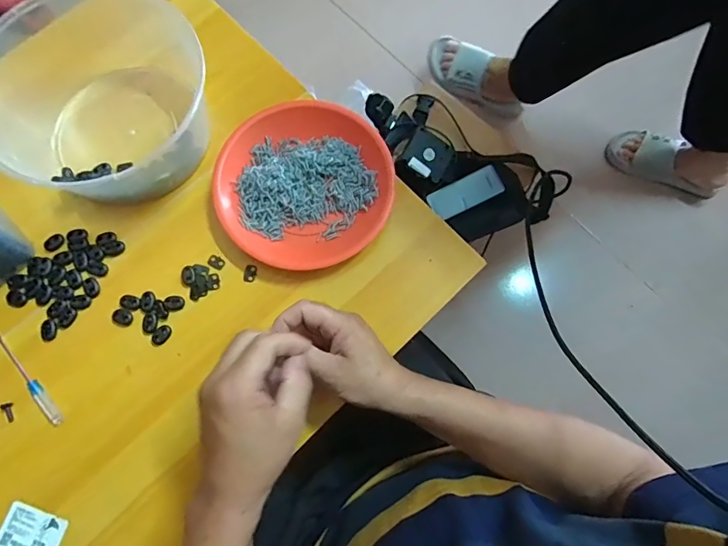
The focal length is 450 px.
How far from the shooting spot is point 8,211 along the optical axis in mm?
516

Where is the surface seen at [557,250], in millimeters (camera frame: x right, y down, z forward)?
(498, -58, 1160)

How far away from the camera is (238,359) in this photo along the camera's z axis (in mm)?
332

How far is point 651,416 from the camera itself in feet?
3.746

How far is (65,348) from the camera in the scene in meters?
0.476

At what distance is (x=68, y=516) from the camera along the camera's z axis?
1.447 ft

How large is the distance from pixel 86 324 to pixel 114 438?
12.3 centimetres

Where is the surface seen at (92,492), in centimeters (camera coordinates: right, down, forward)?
(-26.8, 21.7, 44.5)

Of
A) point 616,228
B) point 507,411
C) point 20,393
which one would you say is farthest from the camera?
point 616,228

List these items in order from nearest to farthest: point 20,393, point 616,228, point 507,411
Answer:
point 507,411 → point 20,393 → point 616,228

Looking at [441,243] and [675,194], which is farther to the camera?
[675,194]

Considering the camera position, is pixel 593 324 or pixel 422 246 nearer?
pixel 422 246

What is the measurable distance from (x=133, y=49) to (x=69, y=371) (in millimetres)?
364

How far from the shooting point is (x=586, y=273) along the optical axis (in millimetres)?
1135

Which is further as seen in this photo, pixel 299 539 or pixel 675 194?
pixel 675 194

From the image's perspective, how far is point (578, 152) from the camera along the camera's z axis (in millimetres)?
1096

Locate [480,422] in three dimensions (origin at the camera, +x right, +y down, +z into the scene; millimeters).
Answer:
(103, 133, 401)

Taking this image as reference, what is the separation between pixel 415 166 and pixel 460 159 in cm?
9.4

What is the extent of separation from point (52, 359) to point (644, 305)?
1.170 meters

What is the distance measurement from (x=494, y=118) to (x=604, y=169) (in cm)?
30.6

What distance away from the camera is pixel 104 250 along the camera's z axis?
0.497 meters

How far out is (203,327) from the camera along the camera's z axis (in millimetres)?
483

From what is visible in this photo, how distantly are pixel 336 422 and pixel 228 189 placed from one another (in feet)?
0.967
